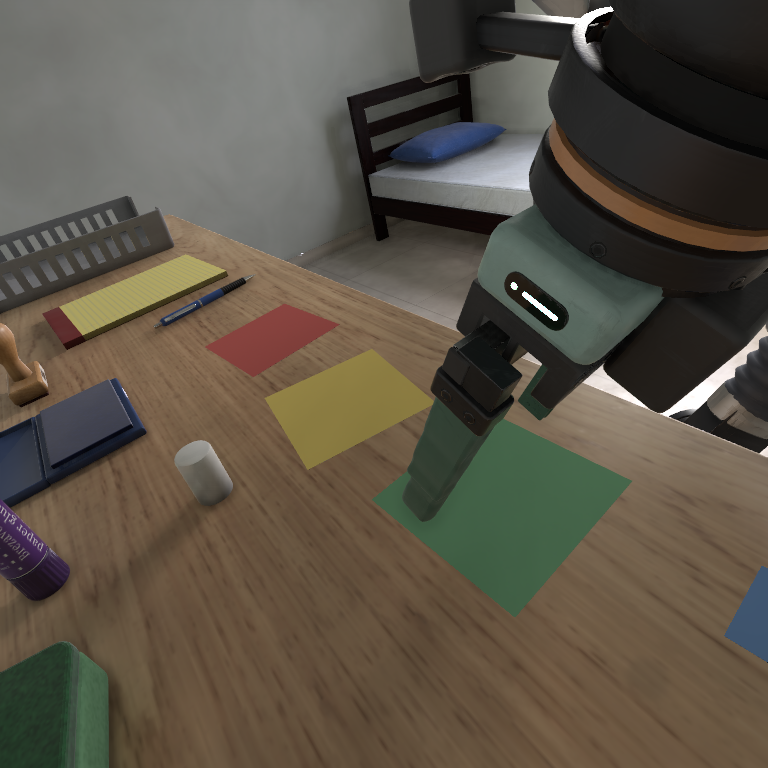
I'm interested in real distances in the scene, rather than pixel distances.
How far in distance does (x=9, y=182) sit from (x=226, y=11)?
1.325 metres

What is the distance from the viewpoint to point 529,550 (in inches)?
8.99

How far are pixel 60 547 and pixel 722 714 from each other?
0.343 meters

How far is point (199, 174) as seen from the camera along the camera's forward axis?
2.539 metres

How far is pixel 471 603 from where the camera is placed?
0.213 meters

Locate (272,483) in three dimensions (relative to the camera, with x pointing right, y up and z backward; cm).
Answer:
(-7.1, -6.3, -30.0)

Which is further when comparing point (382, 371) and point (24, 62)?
point (24, 62)

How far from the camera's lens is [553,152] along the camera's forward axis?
111mm

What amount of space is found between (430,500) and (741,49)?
0.167 m

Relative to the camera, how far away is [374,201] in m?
3.016

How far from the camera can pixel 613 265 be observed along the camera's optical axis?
10.7cm

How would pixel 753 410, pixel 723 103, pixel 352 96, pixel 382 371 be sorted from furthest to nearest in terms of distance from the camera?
pixel 352 96 → pixel 753 410 → pixel 382 371 → pixel 723 103

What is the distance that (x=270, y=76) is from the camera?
2572mm

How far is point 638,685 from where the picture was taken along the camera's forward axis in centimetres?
17.6

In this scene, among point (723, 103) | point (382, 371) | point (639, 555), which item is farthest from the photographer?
point (382, 371)

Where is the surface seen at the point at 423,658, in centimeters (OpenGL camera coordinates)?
(1.7, -11.6, -19.9)

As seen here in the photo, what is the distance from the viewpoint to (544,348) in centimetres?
12.2

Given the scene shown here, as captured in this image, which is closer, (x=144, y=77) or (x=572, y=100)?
(x=572, y=100)

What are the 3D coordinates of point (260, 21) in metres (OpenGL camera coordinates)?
(-0.642, 1.884, -2.447)

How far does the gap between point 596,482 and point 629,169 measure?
0.199 m

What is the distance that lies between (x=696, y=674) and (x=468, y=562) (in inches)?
3.74

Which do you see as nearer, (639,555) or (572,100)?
(572,100)

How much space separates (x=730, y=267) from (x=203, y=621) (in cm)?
25.3
